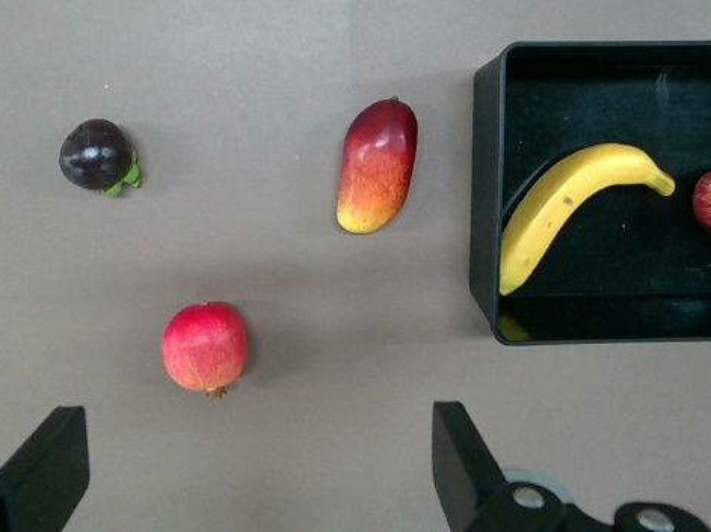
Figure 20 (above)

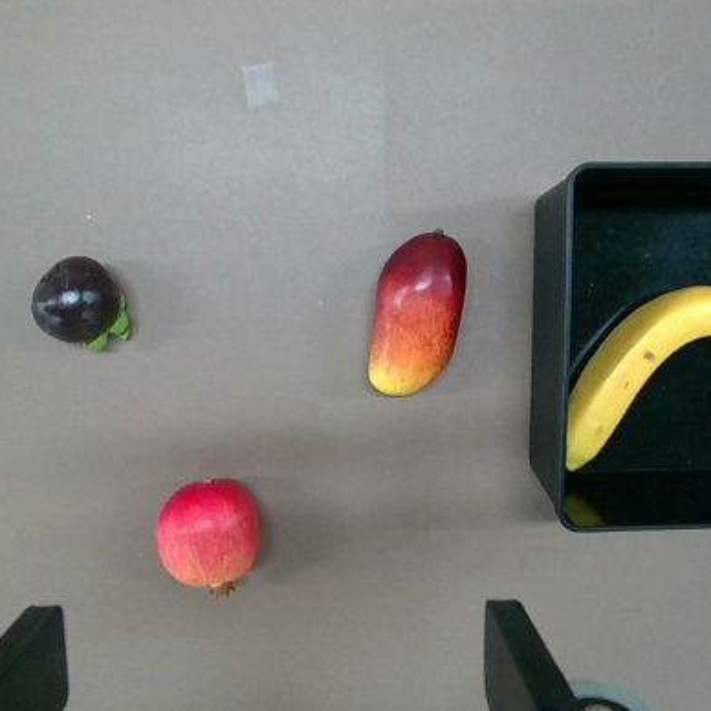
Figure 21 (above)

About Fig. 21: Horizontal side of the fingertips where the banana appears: right
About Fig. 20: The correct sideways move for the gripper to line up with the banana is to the right.
